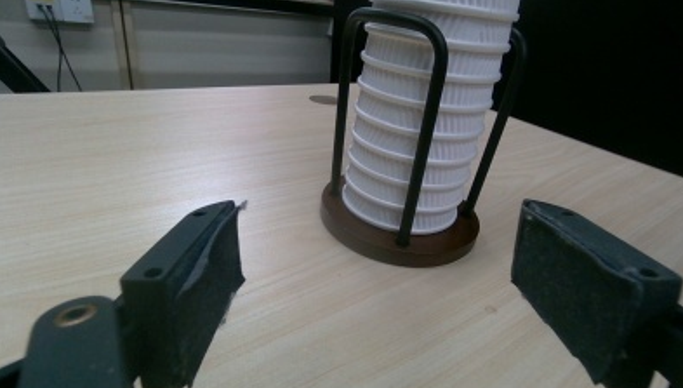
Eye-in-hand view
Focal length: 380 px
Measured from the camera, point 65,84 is 1303 millimeters away.
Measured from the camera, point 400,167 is 208 millimeters away.
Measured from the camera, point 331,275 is 202 millimeters away.
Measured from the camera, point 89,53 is 1305 millimeters away.
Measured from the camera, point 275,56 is 1729 millimeters away.
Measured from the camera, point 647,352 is 66 millimeters away.
